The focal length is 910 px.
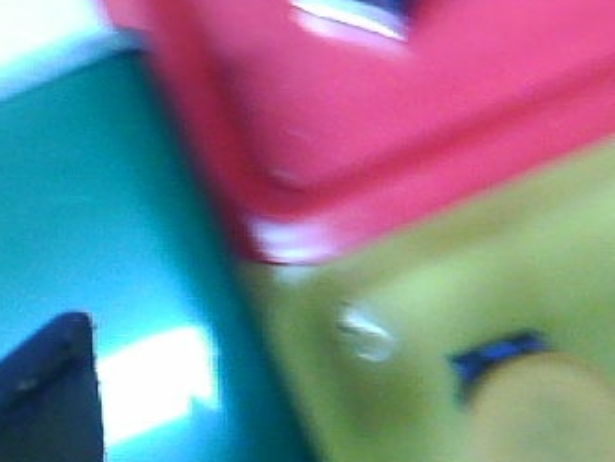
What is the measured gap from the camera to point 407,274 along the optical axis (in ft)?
0.899

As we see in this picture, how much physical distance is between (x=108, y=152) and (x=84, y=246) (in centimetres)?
2.2

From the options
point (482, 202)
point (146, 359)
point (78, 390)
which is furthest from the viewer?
point (482, 202)

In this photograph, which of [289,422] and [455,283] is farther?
[455,283]

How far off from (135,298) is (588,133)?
0.125 metres

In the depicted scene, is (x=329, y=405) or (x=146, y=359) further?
(x=329, y=405)

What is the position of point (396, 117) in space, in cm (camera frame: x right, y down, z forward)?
(2.7, -3.5, 27.9)

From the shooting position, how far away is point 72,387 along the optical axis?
0.105 meters

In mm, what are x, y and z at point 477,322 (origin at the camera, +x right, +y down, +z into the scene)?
(51, 27, 272)

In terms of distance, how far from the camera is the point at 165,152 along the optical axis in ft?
0.714

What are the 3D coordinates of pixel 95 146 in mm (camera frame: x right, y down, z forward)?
(-50, -20, 217)

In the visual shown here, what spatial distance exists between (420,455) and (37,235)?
12.7cm

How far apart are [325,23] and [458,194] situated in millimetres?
76

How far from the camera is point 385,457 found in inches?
10.75

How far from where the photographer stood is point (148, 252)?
21.5 cm

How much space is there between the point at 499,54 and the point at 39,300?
152mm

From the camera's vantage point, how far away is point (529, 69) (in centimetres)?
27.5

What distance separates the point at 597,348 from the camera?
0.881 ft

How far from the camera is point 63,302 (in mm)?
217

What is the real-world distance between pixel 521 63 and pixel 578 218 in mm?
51

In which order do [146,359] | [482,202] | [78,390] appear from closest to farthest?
1. [78,390]
2. [146,359]
3. [482,202]

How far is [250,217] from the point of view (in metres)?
0.250
